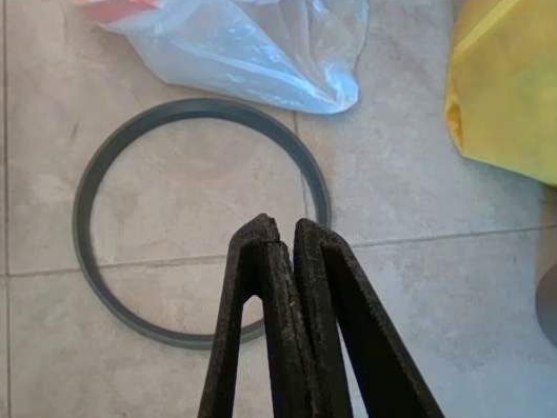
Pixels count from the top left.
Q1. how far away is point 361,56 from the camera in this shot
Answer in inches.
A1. 29.0

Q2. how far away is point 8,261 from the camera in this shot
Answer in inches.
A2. 26.0

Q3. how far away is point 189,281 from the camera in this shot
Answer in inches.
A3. 26.1

